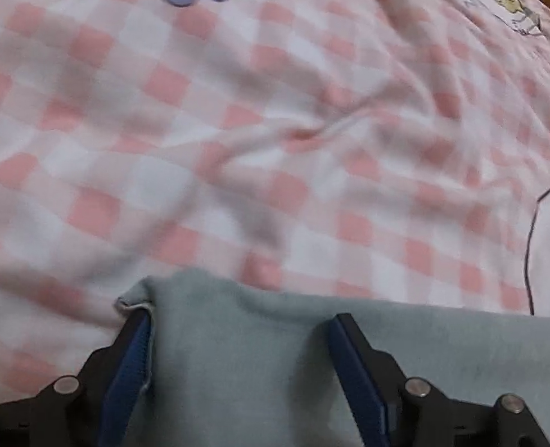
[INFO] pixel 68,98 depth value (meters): 0.11
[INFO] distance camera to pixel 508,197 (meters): 0.18
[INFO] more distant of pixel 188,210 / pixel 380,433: pixel 188,210
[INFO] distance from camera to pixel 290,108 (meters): 0.15
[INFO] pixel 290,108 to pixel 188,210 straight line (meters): 0.07
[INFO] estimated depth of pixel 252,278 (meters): 0.13
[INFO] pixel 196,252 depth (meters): 0.12
